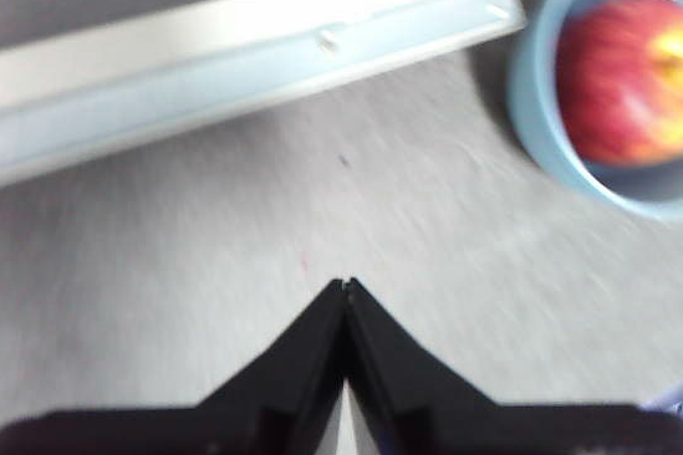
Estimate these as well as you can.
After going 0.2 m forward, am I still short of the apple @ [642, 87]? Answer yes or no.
no
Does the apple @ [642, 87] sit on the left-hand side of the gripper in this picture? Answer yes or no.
no
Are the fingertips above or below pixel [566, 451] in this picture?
above
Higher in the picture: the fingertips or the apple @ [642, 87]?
the apple @ [642, 87]
